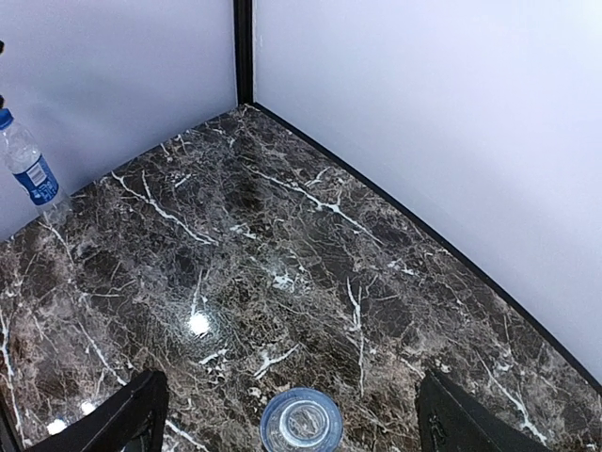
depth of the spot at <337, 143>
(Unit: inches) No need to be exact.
25
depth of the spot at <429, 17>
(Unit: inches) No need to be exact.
14
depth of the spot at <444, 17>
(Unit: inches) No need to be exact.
13
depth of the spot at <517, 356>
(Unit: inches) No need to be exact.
15
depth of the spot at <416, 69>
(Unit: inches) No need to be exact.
16
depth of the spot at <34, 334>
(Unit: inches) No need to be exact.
14
